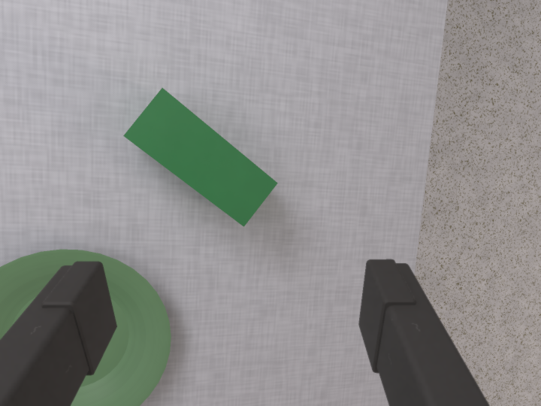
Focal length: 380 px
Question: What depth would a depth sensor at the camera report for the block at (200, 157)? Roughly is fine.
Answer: 28 cm

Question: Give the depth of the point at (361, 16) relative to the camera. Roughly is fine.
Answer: 36 cm

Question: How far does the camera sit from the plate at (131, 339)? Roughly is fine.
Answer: 34 cm

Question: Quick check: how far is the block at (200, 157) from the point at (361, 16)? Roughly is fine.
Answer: 21 cm

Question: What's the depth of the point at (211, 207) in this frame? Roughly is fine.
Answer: 35 cm

